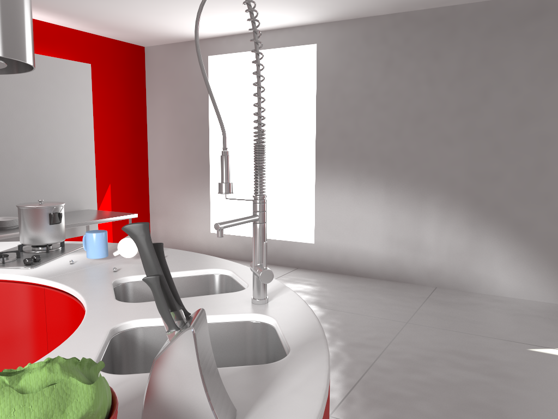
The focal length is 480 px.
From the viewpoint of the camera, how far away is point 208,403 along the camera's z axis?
0.73 metres

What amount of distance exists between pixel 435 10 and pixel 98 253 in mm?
3862

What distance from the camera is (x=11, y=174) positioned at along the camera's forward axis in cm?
441

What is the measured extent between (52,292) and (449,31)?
4.04m

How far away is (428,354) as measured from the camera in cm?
313

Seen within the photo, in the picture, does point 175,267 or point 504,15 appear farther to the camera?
point 504,15

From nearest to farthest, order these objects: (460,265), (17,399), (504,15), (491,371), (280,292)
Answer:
(17,399) → (280,292) → (491,371) → (504,15) → (460,265)

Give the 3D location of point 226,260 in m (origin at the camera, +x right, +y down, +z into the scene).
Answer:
(-0.21, 0.20, 1.92)

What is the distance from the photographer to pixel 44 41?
4933 mm

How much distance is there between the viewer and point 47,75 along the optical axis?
4660mm

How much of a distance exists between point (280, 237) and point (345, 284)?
1.17m

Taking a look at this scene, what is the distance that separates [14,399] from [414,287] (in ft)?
14.6

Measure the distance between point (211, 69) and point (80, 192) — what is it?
208 cm

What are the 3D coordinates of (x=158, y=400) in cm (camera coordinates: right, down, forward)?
(-18, 29, 73)

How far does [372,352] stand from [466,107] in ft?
8.04

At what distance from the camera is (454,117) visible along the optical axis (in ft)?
14.5

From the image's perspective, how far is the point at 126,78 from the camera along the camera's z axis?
5.90 m

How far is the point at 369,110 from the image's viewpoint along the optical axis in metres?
4.80

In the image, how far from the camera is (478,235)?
4.43m

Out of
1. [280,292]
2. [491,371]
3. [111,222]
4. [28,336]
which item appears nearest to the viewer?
[280,292]

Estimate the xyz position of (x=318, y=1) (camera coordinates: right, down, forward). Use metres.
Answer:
(0.35, -1.82, 4.22)

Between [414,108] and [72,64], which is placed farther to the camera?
[72,64]

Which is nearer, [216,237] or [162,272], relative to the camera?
[162,272]
